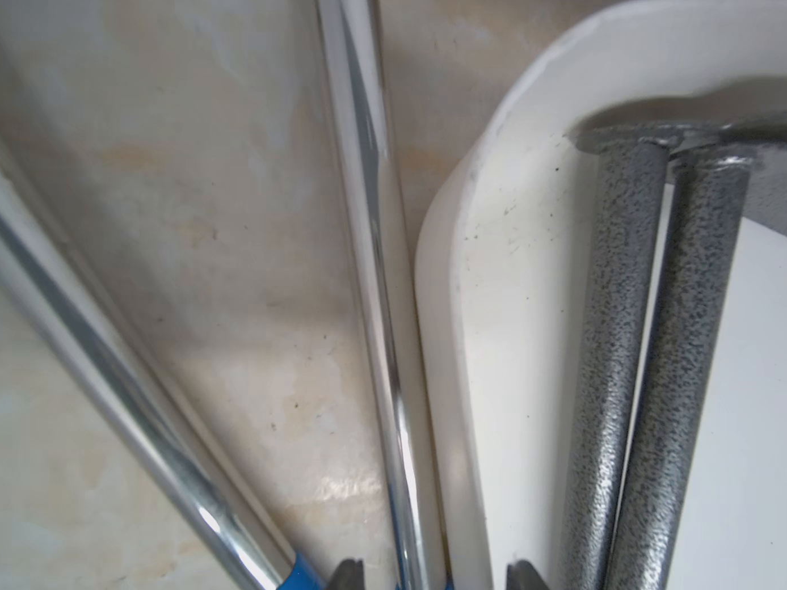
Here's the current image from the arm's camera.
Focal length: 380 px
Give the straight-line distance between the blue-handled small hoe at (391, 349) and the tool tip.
64 millimeters
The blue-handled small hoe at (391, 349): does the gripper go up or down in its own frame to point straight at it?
up
